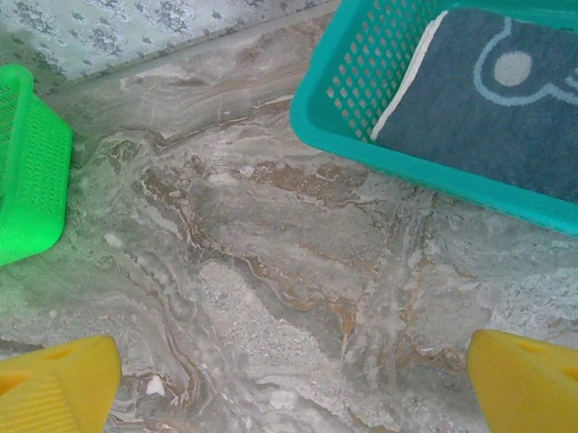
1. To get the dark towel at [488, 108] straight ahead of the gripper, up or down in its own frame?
up
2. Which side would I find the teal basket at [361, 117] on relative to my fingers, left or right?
right
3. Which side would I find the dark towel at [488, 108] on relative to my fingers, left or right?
right
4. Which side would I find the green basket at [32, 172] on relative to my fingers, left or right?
left
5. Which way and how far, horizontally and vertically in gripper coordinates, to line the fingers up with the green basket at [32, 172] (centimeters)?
left 30.3 centimeters, down 5.6 centimeters
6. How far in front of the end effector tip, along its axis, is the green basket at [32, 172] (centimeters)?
approximately 32.5 centimeters
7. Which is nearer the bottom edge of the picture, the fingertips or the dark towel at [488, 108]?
the fingertips
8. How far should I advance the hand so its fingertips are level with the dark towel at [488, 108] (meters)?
approximately 0.206 meters
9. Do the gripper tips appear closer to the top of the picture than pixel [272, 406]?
yes
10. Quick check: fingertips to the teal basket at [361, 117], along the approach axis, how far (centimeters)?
approximately 24.3 centimeters
